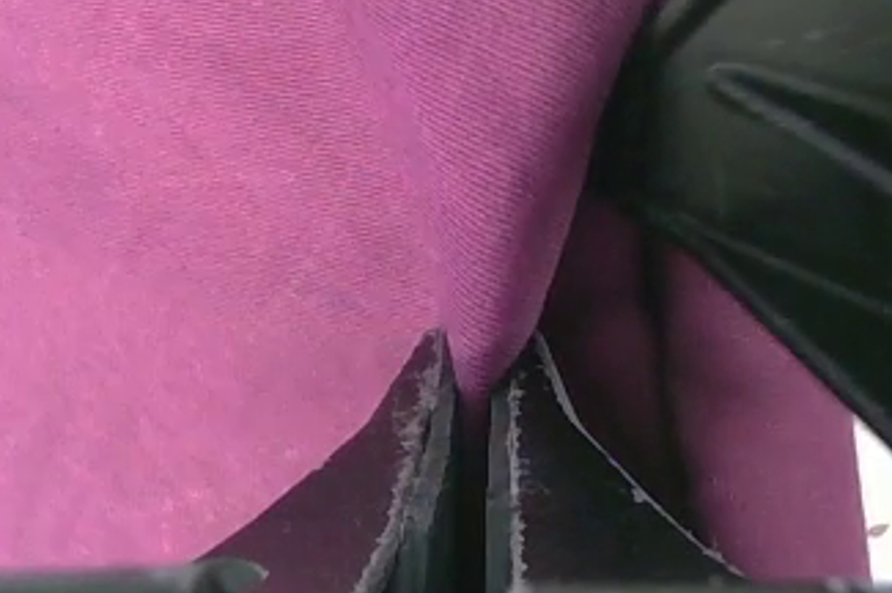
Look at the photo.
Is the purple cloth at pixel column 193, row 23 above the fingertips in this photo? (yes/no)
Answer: Yes.
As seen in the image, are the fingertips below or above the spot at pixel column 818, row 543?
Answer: Above.
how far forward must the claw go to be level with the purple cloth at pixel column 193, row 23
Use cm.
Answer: 3.3
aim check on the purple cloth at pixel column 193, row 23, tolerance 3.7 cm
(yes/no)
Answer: No.
